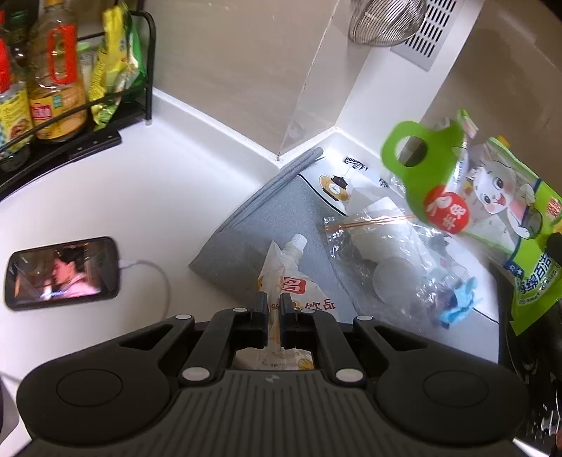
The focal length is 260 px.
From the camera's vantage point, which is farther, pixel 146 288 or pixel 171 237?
pixel 171 237

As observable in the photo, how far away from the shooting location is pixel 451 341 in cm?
29.6

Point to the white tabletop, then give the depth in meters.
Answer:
(148, 197), 0.319 meters

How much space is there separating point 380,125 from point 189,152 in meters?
0.357

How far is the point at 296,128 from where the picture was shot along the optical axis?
0.343 meters

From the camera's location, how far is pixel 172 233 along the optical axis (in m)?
0.297

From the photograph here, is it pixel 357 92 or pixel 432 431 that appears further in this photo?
pixel 357 92

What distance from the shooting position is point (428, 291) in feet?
1.102

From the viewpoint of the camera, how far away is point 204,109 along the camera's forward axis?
378 millimetres

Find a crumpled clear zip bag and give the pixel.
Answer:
(383,253)

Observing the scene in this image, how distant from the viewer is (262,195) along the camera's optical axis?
13.53 inches

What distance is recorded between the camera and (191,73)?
346 mm

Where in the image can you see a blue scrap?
[457,306]

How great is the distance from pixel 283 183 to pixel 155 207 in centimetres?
18.3

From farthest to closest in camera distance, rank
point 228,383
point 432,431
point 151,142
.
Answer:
1. point 151,142
2. point 228,383
3. point 432,431

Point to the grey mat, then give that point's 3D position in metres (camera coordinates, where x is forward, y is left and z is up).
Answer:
[253,225], at (0.315, 0.027, 0.010)

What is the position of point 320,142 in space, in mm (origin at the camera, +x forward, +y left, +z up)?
(447, -82, 165)

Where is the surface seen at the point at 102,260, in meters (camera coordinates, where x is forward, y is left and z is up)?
(0.237, 0.188, -0.029)

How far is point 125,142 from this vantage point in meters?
0.377

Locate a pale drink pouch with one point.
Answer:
(293, 281)

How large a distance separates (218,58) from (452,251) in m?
0.529

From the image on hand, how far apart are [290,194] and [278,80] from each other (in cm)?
16.0
